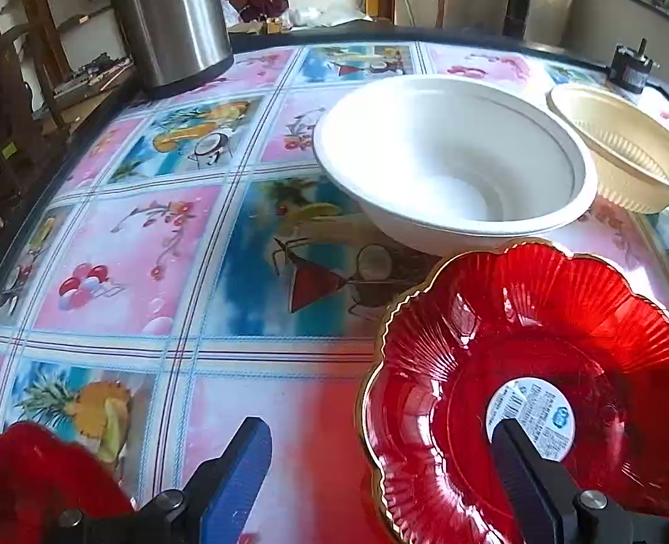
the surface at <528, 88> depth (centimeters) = 33.6
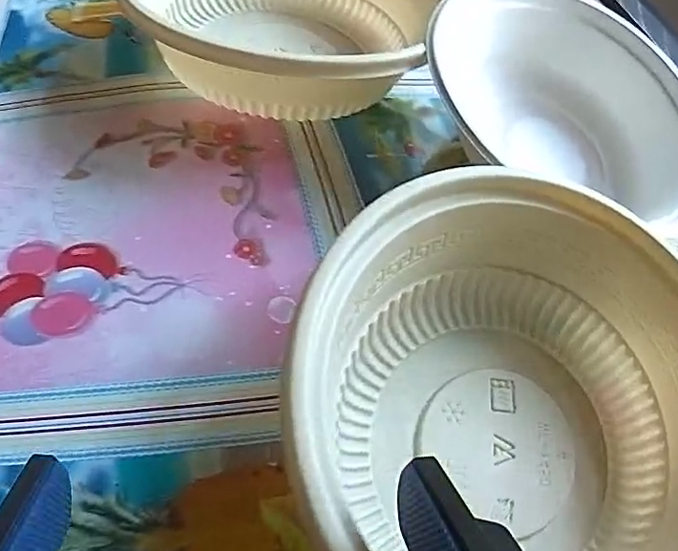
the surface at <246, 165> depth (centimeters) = 21.5
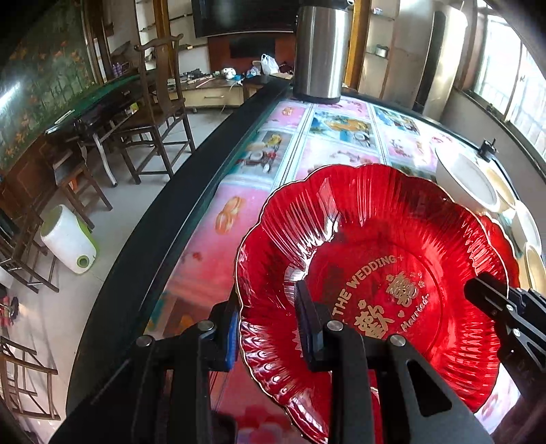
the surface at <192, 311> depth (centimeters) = 16.4
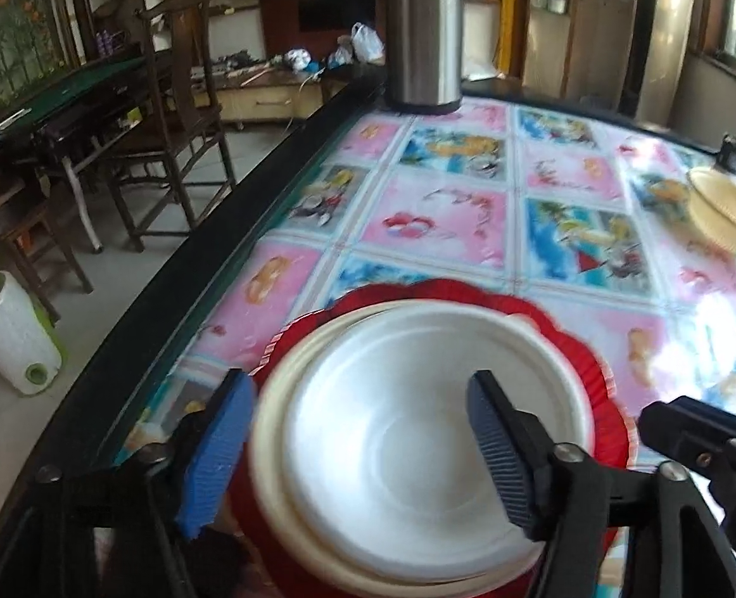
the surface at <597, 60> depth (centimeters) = 169.4
